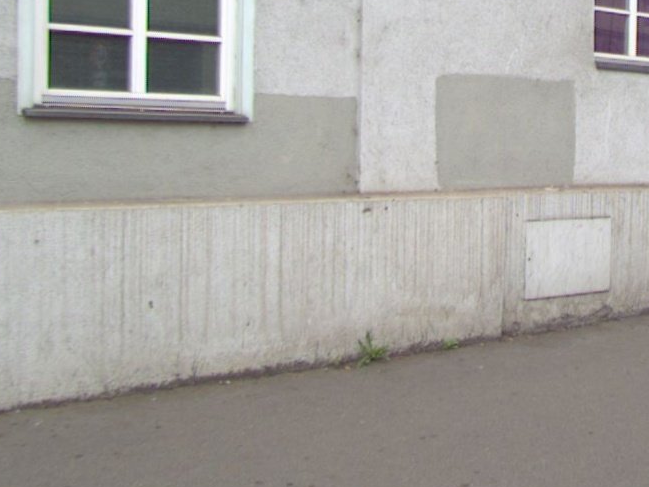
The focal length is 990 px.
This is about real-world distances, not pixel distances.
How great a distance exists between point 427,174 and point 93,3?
2.20 m

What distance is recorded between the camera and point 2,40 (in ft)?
16.9

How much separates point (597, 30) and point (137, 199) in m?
3.95

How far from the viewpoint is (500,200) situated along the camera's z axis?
21.1 ft

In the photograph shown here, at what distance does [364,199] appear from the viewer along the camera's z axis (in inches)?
235

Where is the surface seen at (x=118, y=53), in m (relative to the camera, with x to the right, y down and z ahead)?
(-1.08, -0.99, 5.55)

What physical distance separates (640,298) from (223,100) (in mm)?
3457

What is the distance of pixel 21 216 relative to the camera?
5.09m

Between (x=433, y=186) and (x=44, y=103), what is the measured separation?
2343 millimetres

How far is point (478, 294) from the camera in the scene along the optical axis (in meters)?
6.41

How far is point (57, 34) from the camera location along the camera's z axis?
5339 millimetres

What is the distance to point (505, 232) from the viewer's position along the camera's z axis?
649cm

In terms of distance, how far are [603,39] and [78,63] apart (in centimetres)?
408

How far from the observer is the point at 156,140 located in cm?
552

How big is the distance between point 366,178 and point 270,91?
31.9 inches

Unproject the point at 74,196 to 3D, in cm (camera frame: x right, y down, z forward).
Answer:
(-123, -24, 536)

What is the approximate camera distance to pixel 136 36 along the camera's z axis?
5487 mm

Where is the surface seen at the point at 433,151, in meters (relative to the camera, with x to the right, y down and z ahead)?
(0.70, -0.57, 6.34)
